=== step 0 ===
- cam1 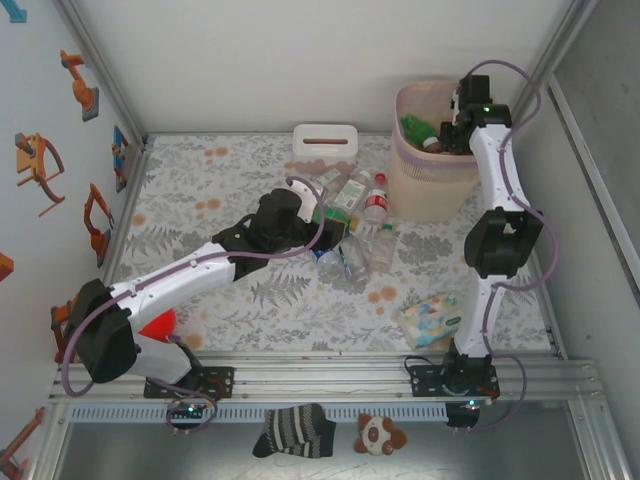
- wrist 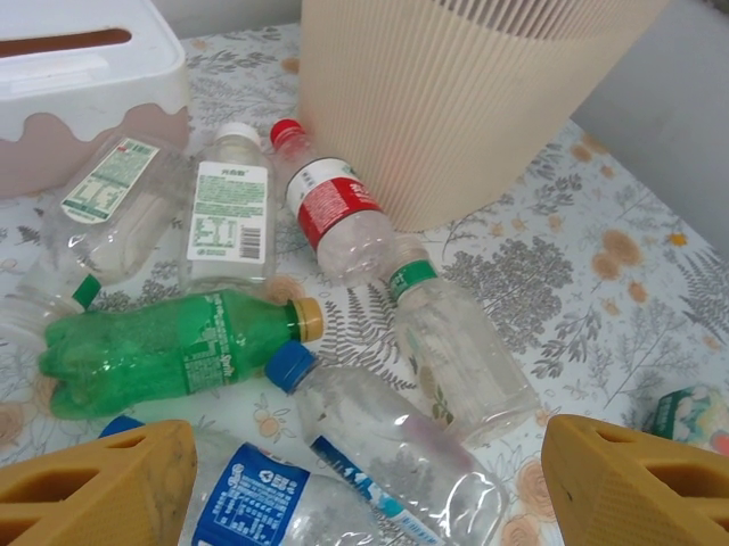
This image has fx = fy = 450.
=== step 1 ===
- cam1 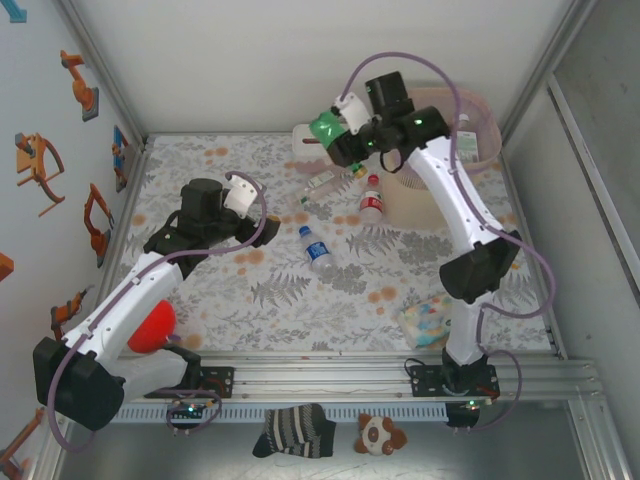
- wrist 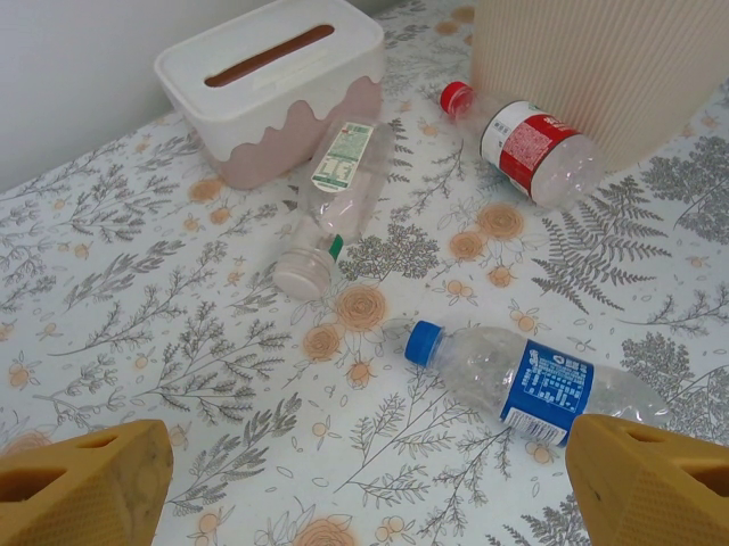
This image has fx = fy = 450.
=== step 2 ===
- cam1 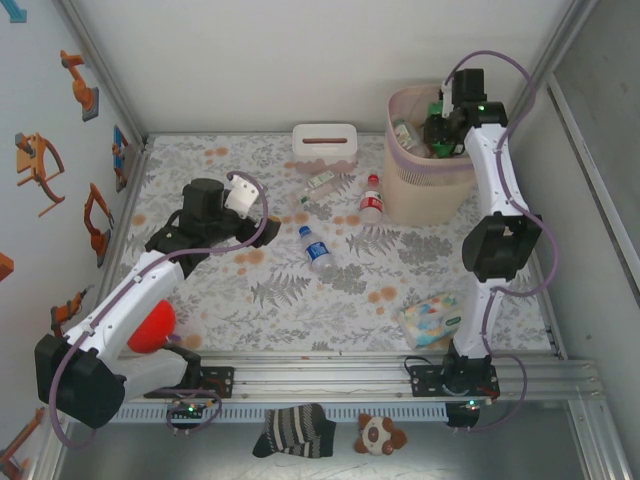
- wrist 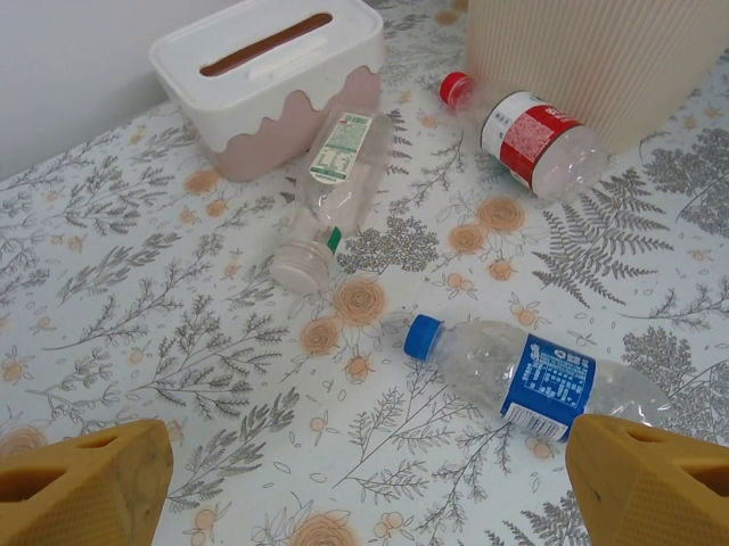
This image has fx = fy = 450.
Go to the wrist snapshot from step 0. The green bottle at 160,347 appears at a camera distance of 25.1 cm.
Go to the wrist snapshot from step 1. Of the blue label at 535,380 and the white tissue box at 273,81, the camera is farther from the white tissue box.
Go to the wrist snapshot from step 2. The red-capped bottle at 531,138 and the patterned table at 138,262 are 34.0 cm apart.
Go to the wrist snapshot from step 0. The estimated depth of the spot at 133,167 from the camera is 31.0 cm.
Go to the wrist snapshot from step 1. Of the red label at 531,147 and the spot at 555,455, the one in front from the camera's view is the spot at 555,455.
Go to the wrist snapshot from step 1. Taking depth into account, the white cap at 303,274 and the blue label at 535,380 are 17.3 cm apart.
